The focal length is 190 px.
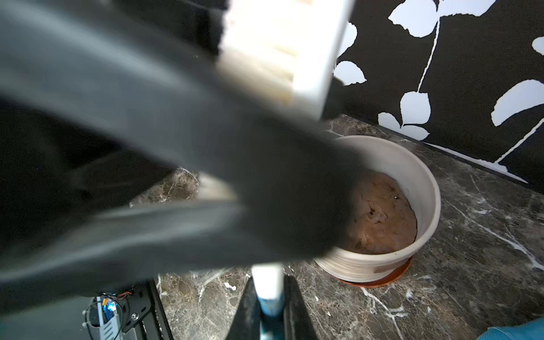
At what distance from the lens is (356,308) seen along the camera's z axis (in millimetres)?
342

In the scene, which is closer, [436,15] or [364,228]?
[364,228]

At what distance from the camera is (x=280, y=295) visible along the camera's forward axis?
72 mm

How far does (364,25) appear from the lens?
18.42 inches

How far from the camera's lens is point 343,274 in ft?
1.005

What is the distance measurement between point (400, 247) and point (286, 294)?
273 millimetres

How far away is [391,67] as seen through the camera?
478mm

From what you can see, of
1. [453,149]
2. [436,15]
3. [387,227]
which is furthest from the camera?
[453,149]

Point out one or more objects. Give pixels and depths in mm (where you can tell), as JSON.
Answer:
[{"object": "terracotta saucer", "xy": [380, 282]}, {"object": "cream ribbed ceramic pot", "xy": [412, 176], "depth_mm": 305}]

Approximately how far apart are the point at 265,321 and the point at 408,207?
34.3cm

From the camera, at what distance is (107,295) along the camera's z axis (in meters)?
0.455

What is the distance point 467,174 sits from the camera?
0.430 meters

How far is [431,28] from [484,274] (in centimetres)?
44.0

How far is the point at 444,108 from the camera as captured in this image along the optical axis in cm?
44.8

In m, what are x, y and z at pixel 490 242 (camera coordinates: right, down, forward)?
(0.409, 0.117, 0.350)

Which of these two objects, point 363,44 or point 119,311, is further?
point 363,44

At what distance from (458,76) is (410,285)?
0.405 metres

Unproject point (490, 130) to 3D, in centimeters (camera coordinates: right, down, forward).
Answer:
(47.5, -8.9, 40.8)
